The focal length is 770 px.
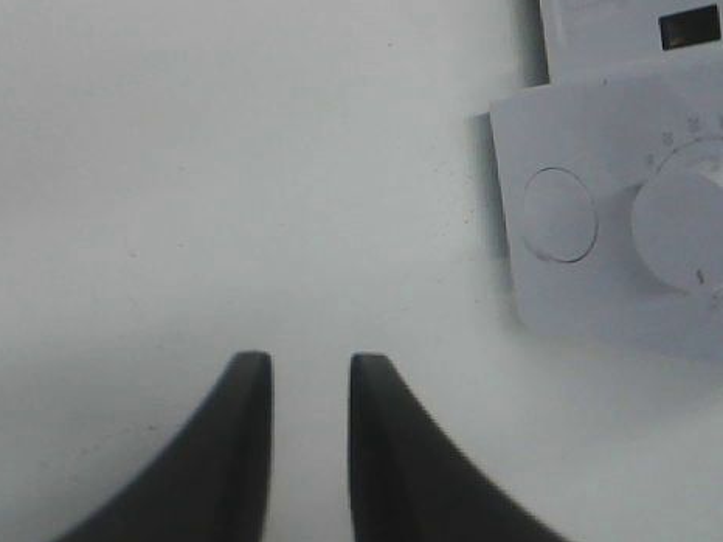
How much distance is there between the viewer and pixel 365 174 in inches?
11.41

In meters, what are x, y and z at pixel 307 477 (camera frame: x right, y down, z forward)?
(-0.020, 0.074, 0.288)

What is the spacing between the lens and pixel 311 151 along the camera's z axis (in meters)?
0.276

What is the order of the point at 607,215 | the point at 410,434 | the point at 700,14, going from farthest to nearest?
the point at 607,215 → the point at 700,14 → the point at 410,434

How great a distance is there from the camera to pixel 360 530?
0.109 meters

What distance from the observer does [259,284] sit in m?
0.270

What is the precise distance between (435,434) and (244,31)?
19.8 centimetres

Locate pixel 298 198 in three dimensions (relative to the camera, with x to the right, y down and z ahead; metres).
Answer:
(-0.022, -0.026, 0.275)

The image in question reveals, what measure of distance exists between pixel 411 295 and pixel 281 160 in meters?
0.077

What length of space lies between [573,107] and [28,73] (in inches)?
7.00

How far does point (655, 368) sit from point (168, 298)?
245mm

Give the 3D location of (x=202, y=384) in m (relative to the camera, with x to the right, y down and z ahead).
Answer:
(-0.053, 0.038, 0.262)

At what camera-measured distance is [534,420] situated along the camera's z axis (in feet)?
1.137

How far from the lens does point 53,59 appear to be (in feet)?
0.741

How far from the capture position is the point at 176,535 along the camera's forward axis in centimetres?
7.2

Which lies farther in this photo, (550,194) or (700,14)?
(550,194)

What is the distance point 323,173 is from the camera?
28.0cm

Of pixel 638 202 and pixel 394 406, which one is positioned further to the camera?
pixel 638 202

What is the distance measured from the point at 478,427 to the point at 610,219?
10.9 cm

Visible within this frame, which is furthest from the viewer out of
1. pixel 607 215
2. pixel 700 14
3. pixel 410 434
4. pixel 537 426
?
pixel 537 426

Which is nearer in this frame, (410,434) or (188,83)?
(410,434)

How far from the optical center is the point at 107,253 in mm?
241

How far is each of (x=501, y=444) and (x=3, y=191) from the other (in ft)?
0.727
